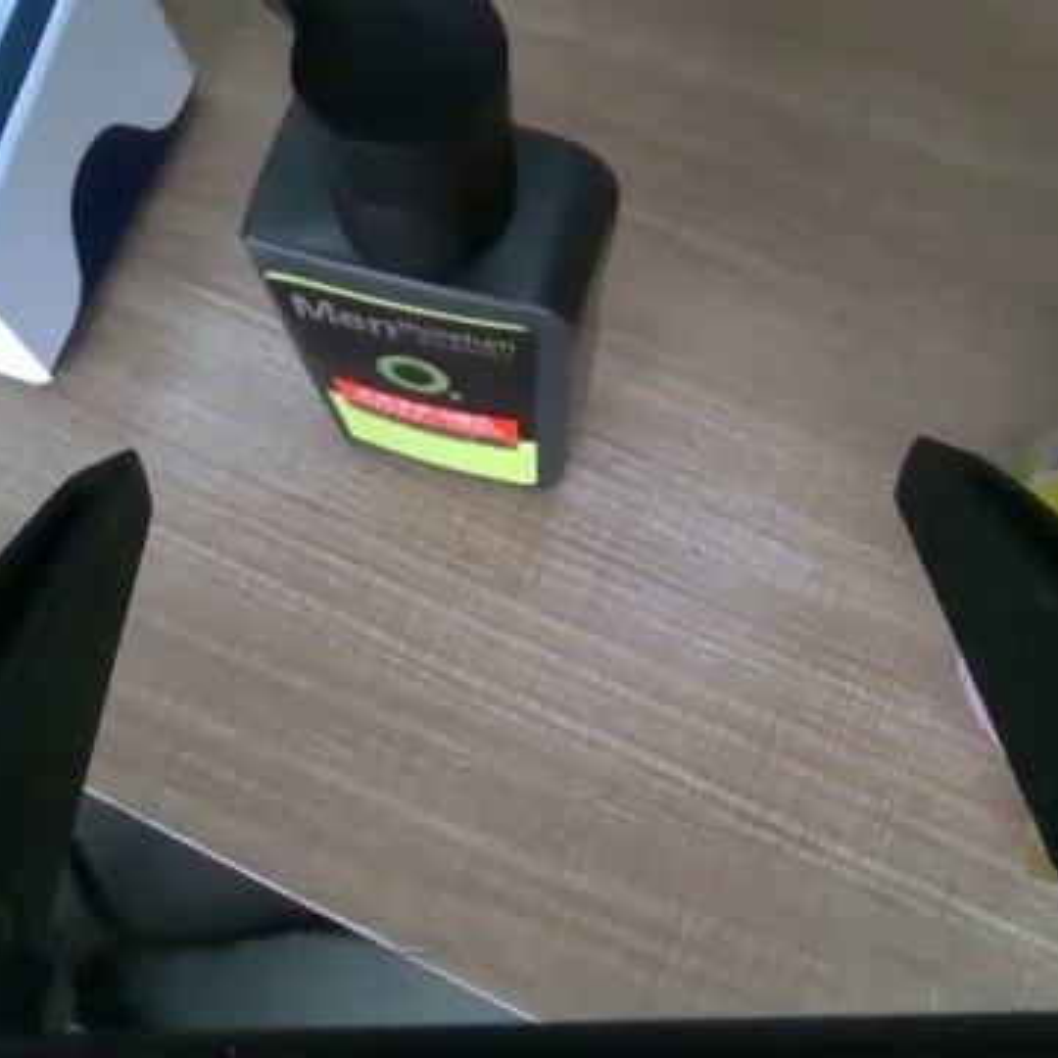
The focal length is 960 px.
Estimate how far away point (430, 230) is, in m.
0.15
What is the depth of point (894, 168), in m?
0.28
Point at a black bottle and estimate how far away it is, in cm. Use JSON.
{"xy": [430, 218], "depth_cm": 15.2}
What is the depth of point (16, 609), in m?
0.09
